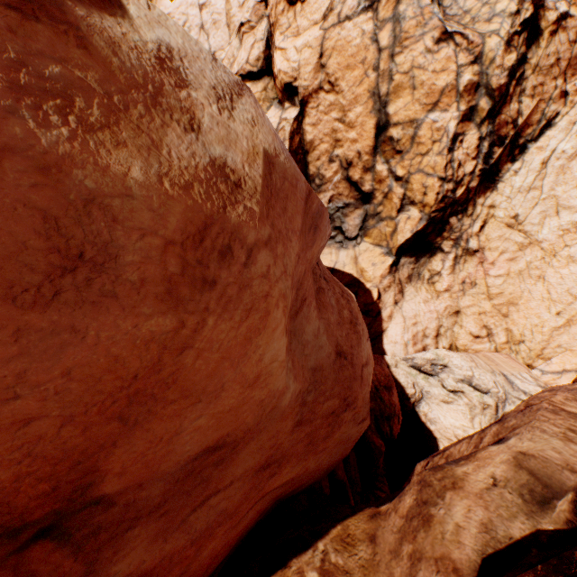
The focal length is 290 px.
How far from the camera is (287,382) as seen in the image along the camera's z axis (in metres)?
3.79

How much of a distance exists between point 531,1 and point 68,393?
950 inches

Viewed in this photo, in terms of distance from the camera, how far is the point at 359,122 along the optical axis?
18594mm

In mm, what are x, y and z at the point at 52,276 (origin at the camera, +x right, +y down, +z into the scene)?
(-1072, -55, 1312)

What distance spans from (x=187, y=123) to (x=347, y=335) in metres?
5.10

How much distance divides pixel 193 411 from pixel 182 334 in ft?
3.05

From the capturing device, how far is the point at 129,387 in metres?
1.88

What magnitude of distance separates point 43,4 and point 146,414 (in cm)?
238

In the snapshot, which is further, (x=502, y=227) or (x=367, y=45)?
(x=502, y=227)

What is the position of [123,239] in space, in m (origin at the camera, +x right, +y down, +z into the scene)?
(-0.88, -0.26, 1.54)

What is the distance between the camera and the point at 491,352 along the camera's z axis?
742 inches

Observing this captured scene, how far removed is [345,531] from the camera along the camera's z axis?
516 centimetres

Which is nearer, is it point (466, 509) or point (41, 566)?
point (41, 566)

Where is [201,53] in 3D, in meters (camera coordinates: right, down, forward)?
(-0.73, -1.97, 2.42)

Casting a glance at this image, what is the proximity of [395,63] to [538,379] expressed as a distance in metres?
20.7

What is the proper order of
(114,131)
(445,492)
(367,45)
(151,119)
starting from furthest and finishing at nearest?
(367,45)
(445,492)
(151,119)
(114,131)

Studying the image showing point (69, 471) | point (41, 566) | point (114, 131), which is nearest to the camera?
point (114, 131)

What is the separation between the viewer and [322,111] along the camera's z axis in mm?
19312

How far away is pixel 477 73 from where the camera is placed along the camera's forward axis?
51.8 ft

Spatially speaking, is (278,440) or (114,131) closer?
(114,131)

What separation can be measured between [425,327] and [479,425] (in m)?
6.35

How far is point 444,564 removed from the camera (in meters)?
4.09

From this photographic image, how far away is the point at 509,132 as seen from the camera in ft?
56.8
